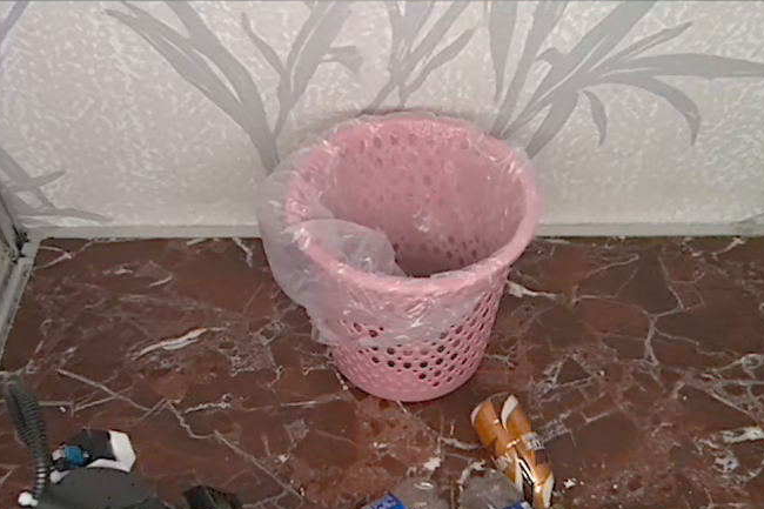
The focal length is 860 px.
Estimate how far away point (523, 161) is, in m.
0.951
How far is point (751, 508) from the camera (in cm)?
97.4
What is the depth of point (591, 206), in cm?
126.4
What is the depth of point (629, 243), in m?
1.245
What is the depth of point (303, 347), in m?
1.114
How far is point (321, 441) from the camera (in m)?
1.025
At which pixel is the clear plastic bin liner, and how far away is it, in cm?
(373, 222), 108.7 cm
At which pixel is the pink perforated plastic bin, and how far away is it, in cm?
(403, 232), 111.0 cm
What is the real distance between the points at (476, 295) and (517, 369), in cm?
26.5
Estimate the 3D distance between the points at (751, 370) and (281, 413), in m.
0.592
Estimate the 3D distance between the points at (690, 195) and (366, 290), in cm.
63.8
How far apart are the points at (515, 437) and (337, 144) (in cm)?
38.9
